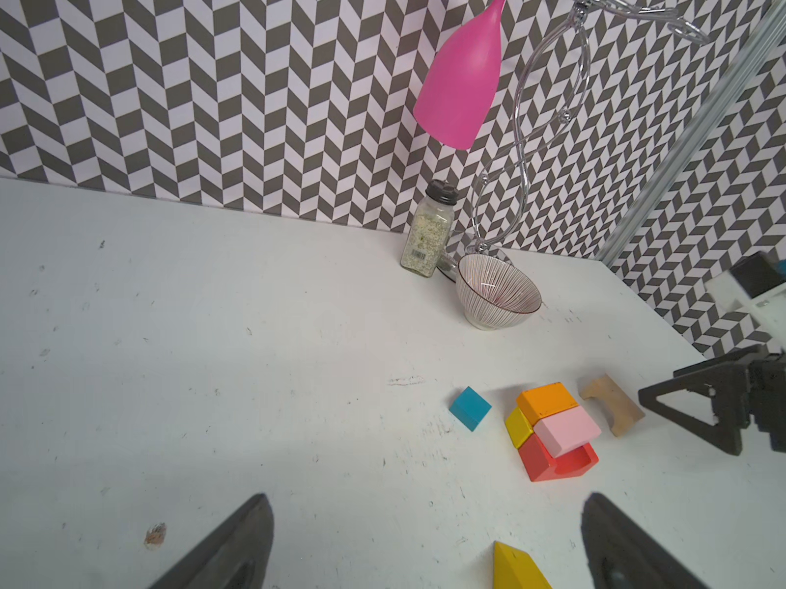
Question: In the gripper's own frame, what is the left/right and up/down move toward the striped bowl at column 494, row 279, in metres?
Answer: 0.108 metres right, 0.070 metres down

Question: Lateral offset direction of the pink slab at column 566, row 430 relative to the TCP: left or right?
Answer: right

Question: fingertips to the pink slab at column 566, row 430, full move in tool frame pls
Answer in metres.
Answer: 0.130 metres right, 0.124 metres down, 0.161 metres forward

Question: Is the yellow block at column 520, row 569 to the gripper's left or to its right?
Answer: right

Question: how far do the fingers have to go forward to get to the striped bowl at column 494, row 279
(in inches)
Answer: 15.1 inches

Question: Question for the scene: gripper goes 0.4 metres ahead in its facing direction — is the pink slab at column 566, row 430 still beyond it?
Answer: no

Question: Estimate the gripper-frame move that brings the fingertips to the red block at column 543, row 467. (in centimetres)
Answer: 10.6 centimetres right, 14.5 centimetres down, 14.2 centimetres forward

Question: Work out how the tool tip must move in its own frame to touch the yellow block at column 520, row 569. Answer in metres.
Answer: 0.064 metres right, 0.145 metres down, 0.064 metres forward

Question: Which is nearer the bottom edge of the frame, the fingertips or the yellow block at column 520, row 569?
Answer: the yellow block at column 520, row 569

